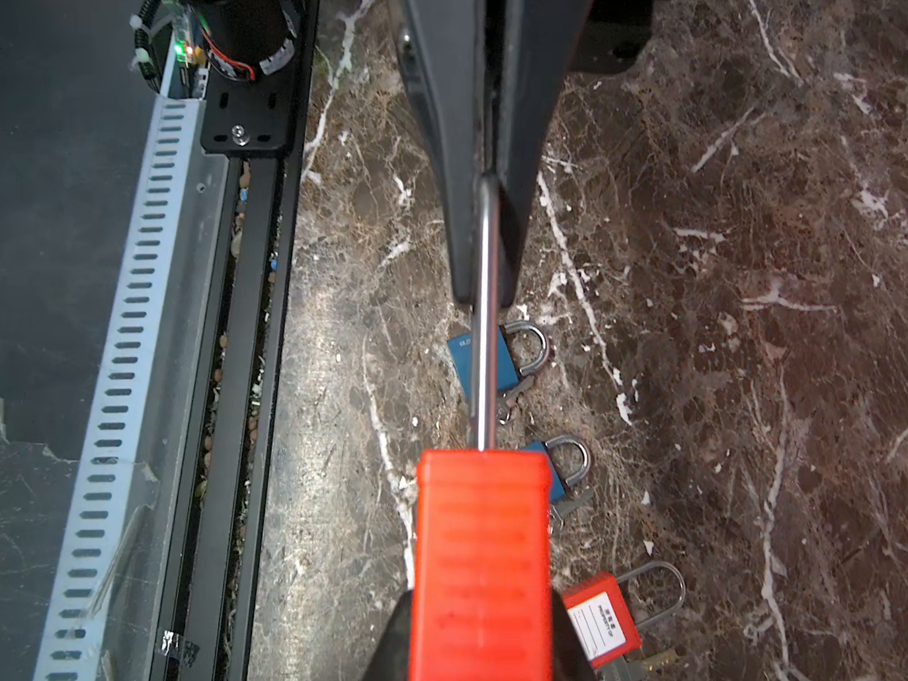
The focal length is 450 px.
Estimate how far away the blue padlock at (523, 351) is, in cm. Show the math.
True span ≈ 4.2 cm
Edges: (523, 320), (523, 380)
Span in pixels = 380 - 320 = 60 px
Distance from the camera = focal length * true span / span in pixels = 450 * 4.2 / 60 = 31.5 cm
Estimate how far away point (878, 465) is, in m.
0.31
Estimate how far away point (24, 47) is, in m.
0.39
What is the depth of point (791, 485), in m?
0.30
